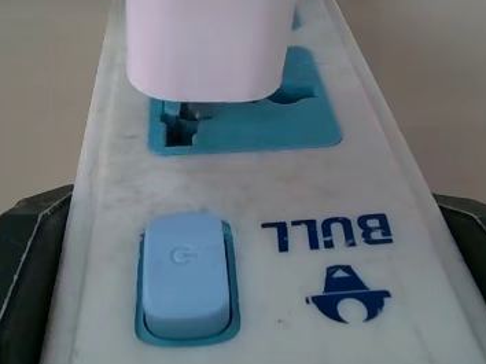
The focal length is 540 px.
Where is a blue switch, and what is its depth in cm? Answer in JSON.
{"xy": [186, 280], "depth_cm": 6.9}
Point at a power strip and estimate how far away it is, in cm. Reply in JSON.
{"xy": [335, 223], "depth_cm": 7.7}
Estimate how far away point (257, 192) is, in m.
0.082
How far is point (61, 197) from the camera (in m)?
0.087
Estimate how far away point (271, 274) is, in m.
0.072
